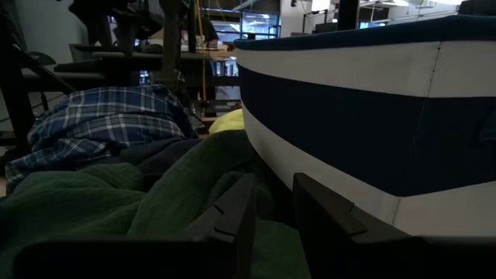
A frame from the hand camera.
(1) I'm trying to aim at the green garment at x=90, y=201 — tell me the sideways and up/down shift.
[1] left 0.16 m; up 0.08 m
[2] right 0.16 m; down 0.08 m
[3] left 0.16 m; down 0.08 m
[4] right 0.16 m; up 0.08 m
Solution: 3
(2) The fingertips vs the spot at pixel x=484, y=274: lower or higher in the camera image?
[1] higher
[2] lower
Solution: 1
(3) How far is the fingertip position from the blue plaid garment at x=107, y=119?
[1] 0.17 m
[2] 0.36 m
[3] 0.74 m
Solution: 2
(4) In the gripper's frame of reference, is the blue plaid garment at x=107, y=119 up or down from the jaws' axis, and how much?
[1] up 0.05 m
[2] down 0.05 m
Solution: 2
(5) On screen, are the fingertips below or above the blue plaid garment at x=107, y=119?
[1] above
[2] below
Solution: 2
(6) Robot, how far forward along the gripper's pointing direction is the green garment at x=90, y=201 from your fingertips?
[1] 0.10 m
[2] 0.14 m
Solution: 1
